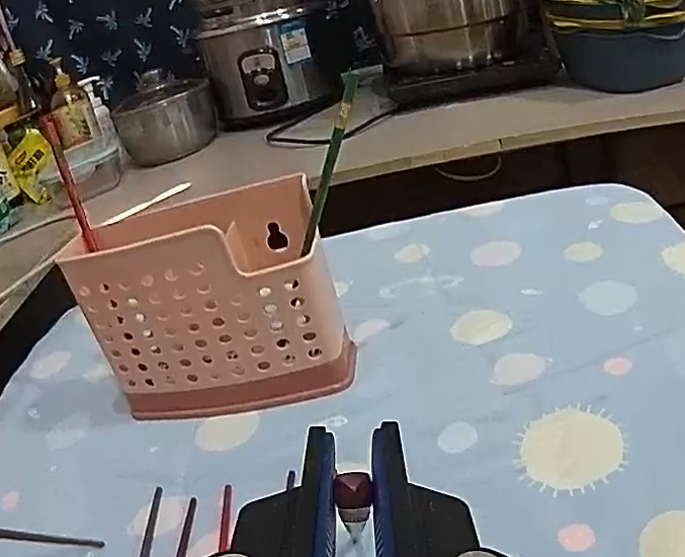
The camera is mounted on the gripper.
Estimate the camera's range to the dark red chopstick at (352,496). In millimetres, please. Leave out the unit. 117
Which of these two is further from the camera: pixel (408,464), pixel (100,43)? pixel (100,43)
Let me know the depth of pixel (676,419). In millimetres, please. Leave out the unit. 329
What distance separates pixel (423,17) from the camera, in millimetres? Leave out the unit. 893
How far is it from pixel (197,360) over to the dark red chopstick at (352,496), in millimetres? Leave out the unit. 341
